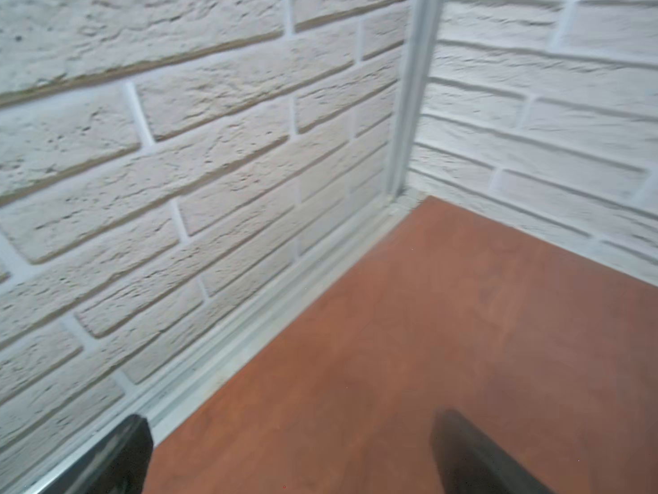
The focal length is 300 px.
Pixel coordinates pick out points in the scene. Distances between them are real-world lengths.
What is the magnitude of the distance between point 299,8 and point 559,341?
41.7 centimetres

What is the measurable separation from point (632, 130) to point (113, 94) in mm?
539

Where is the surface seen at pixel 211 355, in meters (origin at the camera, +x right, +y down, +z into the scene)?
(-0.141, 0.121, 0.345)

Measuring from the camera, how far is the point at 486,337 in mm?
356

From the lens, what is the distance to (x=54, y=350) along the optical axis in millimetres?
233

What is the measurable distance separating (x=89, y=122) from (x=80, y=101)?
0.013m

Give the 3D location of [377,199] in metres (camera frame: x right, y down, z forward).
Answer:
(0.087, -0.083, 0.580)

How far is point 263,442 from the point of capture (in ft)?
0.866

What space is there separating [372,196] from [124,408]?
1.566 ft

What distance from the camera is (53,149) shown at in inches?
6.76

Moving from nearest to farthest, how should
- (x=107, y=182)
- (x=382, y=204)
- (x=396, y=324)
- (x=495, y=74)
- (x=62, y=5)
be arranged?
(x=62, y=5) → (x=107, y=182) → (x=396, y=324) → (x=495, y=74) → (x=382, y=204)

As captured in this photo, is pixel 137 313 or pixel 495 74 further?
pixel 495 74

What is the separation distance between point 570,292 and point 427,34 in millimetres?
373

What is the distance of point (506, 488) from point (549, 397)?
309 millimetres

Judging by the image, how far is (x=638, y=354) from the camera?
353 millimetres

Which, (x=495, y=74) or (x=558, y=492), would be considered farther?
(x=495, y=74)

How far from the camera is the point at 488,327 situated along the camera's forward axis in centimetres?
36.7

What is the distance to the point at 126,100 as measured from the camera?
193 millimetres

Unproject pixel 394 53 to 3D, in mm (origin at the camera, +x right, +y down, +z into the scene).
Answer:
(88, -251, 432)

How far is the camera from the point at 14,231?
17.5cm

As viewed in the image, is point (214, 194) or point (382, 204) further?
point (382, 204)

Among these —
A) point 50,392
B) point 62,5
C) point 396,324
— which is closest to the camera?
point 62,5

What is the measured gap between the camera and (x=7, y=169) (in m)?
0.159
